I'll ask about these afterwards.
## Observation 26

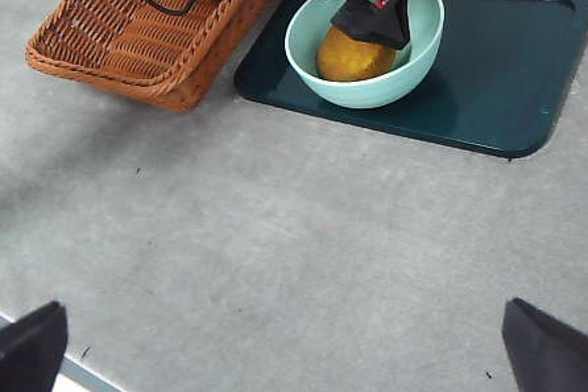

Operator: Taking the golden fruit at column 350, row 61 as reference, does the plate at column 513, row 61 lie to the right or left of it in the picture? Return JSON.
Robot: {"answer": "right"}
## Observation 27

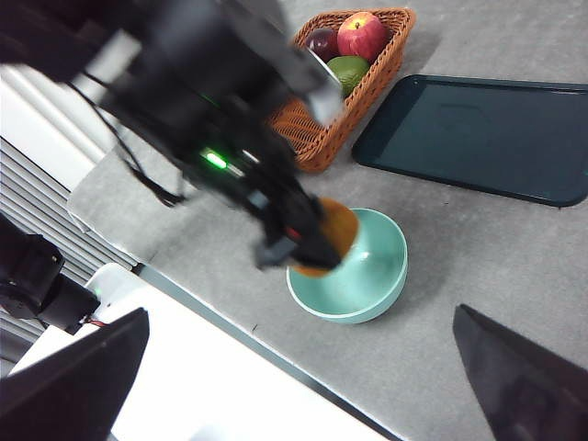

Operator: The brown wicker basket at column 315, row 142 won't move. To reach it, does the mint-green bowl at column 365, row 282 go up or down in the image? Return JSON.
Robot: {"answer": "up"}
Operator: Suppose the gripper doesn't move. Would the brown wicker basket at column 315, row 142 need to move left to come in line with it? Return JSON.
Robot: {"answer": true}
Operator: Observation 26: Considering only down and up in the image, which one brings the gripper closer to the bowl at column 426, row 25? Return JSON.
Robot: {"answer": "up"}
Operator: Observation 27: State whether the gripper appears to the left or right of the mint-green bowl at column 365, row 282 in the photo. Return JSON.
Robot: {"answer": "left"}
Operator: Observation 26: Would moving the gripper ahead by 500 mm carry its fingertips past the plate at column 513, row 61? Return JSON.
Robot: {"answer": true}
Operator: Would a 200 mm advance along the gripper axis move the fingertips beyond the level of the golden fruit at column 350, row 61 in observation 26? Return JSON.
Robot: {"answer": false}
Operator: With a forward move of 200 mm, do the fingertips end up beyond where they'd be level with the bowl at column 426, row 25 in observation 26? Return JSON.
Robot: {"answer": false}
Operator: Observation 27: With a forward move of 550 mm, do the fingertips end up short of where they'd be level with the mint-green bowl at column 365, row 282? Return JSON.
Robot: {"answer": false}
